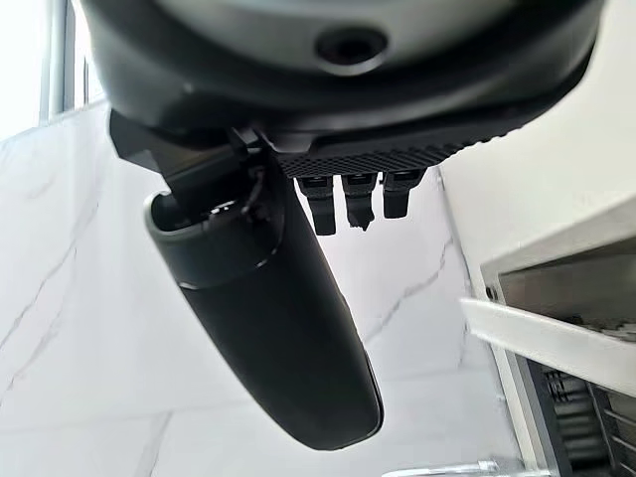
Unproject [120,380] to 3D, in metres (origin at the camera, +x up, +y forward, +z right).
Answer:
(-0.284, 0.649, -0.425)

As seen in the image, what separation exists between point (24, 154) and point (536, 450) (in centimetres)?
133.6

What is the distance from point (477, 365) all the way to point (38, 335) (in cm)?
97.2

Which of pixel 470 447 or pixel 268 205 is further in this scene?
pixel 470 447

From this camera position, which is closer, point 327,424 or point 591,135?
point 327,424

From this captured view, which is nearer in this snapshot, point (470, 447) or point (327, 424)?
point (327, 424)

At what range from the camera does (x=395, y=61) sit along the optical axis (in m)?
0.04

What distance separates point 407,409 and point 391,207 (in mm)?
498

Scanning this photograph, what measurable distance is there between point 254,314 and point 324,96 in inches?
1.65

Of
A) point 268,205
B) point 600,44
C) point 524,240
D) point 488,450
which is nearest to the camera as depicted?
point 268,205

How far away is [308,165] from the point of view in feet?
0.25

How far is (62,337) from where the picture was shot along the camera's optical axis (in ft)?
2.30

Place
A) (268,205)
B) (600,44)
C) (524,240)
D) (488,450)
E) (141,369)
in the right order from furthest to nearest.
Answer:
(141,369) > (488,450) > (524,240) > (600,44) > (268,205)

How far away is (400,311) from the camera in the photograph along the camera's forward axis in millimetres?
574

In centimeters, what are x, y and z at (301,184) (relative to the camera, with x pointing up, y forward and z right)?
(2.8, 13.0, -0.7)

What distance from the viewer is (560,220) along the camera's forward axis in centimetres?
24.9

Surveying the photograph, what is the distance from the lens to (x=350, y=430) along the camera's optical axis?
8.1 cm

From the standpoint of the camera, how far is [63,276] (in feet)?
2.41

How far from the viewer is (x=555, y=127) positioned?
232 mm

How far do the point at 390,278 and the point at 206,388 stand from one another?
43.3cm

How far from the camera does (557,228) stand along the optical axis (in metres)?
0.25

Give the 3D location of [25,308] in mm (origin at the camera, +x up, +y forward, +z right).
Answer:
(-148, 740, -726)

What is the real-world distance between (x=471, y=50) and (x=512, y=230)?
0.36 m
